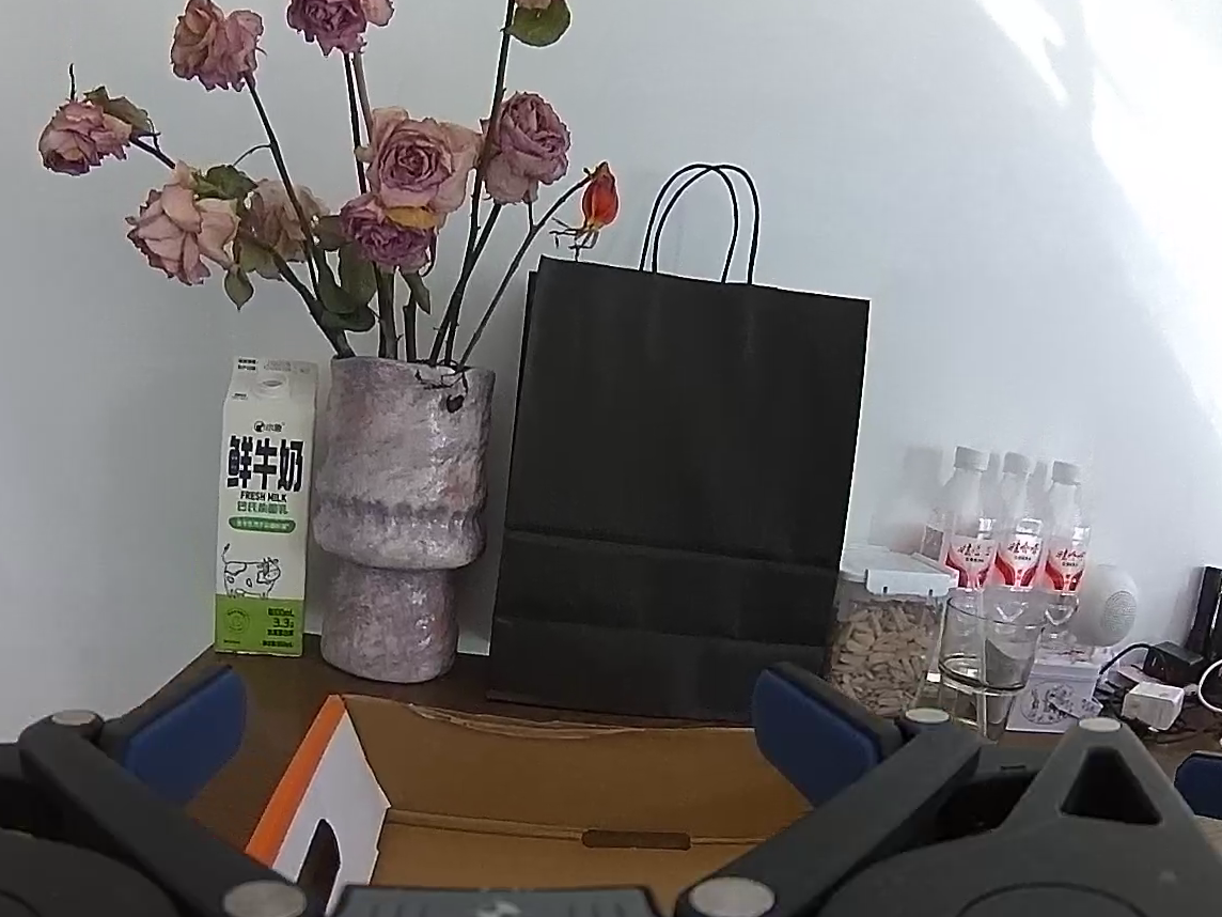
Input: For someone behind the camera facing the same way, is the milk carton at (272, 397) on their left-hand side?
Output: Yes.
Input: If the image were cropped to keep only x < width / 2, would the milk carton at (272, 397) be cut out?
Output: No.
